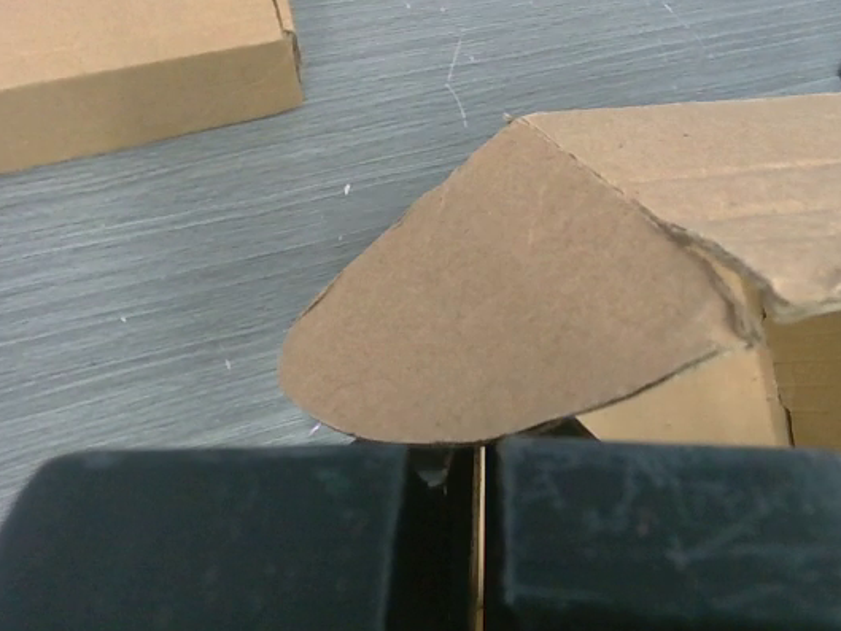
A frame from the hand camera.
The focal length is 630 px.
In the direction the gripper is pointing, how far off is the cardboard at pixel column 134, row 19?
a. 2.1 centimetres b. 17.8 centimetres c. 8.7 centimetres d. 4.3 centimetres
b
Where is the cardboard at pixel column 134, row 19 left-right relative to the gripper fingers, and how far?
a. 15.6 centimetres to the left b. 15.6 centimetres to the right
a
